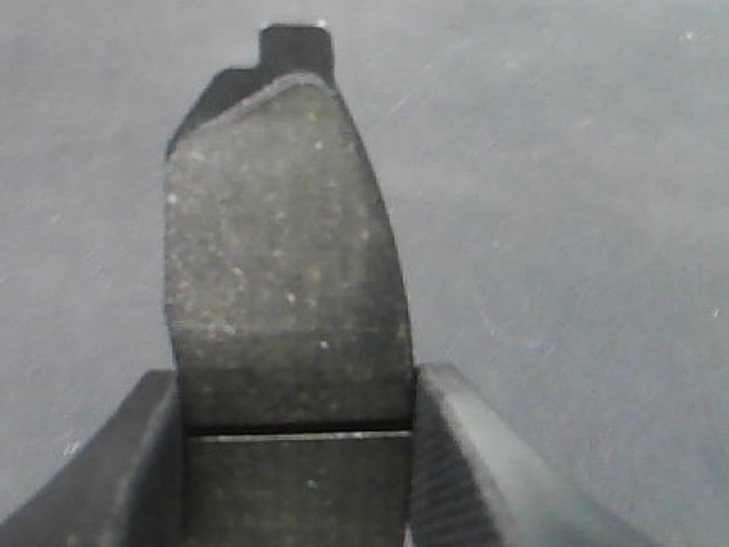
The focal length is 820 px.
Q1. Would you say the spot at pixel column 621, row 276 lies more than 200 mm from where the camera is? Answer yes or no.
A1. yes

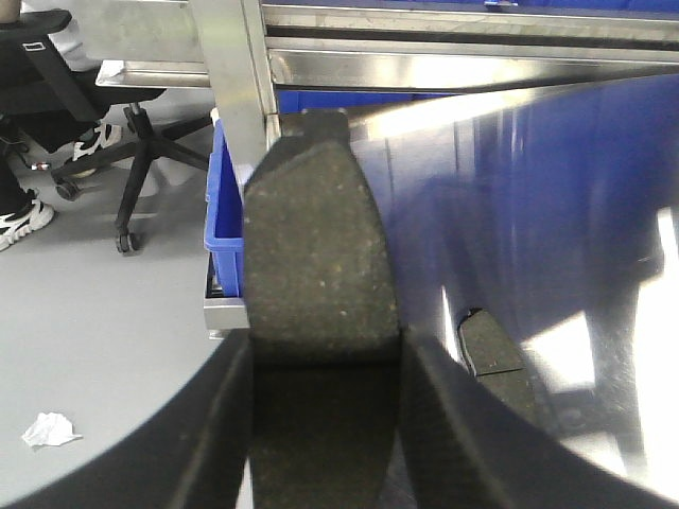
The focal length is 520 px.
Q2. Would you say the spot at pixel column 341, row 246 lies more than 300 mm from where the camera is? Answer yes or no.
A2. no

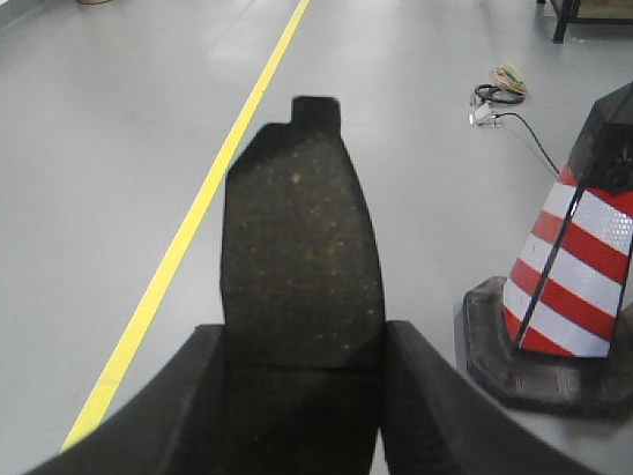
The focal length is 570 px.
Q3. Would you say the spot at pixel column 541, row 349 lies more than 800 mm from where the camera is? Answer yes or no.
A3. yes

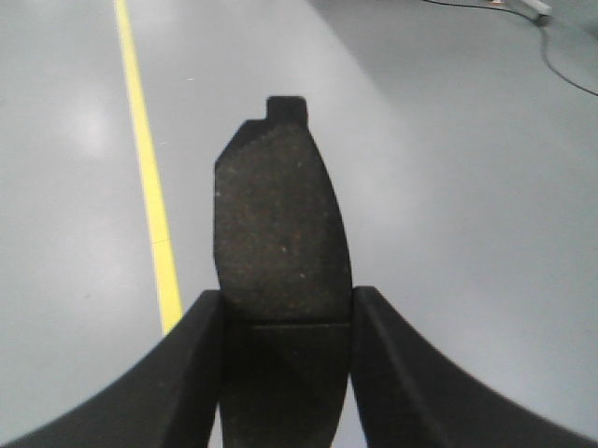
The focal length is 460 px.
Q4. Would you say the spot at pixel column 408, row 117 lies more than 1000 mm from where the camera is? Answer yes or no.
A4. yes

